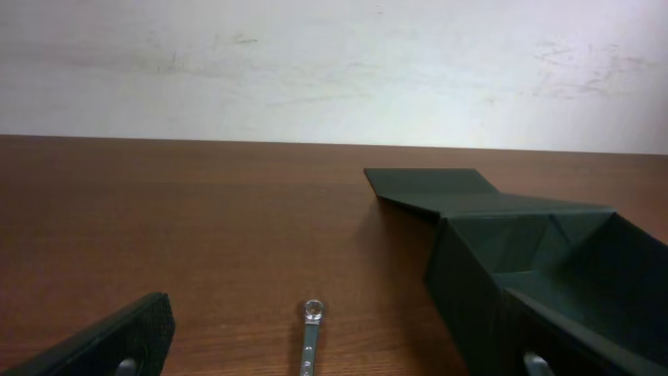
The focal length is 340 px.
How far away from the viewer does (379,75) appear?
59.6 centimetres

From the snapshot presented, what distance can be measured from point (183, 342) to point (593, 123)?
839mm

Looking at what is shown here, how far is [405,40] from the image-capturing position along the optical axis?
0.572 m

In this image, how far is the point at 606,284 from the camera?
0.353m

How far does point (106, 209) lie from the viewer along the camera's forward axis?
40.3 cm

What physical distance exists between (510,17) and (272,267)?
57.3cm

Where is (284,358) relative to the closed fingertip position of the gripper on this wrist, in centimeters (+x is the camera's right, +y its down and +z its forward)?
(-3.9, 9.9, 16.8)

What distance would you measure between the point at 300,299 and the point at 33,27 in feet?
1.808

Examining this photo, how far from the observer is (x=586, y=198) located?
0.547m

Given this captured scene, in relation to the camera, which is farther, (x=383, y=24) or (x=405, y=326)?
(x=383, y=24)

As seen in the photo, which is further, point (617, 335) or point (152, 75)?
point (152, 75)

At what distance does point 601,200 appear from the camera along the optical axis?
549mm

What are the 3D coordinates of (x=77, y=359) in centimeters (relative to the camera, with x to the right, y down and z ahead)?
(-4.7, 3.1, 6.1)

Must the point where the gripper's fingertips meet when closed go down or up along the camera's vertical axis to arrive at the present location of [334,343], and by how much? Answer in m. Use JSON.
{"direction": "down", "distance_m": 0.094}

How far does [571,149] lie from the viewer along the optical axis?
73.3 cm

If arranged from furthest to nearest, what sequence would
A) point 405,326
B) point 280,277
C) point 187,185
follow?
1. point 187,185
2. point 280,277
3. point 405,326

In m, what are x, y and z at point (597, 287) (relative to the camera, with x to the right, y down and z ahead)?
(0.282, 0.106, 0.360)

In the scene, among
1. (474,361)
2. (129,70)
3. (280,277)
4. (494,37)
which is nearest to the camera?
(474,361)

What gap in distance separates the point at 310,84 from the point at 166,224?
13.10 inches

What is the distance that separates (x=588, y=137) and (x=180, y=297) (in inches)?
32.70

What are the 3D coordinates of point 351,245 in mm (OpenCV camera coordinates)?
(18, 65, 389)

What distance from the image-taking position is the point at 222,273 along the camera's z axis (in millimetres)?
335

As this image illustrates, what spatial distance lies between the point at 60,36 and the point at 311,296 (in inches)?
21.02

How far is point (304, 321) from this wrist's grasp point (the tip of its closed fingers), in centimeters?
21.8

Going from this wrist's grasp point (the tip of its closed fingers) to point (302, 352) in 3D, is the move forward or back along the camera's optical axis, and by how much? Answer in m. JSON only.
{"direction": "forward", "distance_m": 0.175}

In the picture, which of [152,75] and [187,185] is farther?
[152,75]

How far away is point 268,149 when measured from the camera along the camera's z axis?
0.596 meters
